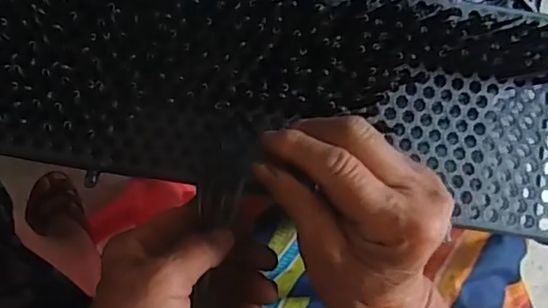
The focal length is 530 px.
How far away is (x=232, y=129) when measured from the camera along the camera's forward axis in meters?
0.333

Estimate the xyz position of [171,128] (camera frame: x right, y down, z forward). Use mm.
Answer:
(-64, -16, 321)

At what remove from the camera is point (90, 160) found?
30.7cm

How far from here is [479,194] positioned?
1.255 ft

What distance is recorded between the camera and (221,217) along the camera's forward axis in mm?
329

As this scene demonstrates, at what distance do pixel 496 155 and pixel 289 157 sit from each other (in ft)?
0.562

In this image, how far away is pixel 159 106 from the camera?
0.319 m

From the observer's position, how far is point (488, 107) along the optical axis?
38.4 centimetres

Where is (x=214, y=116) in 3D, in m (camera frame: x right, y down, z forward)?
(-0.039, -0.023, 0.330)

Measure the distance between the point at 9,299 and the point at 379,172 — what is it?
0.278 metres

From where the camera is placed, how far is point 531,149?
39.6 cm

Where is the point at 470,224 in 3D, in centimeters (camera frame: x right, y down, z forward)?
(11.5, 4.2, 38.1)

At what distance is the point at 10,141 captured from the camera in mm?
291

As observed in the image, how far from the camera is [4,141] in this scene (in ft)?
0.951

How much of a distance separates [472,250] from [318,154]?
271mm
